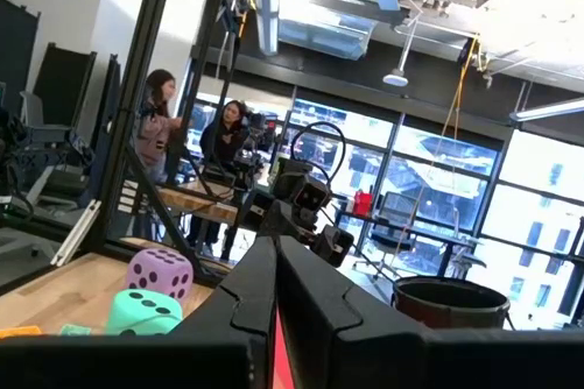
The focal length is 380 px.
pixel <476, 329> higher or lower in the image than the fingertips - lower
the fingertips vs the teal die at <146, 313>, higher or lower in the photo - higher
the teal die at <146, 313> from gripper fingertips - 13.6 inches
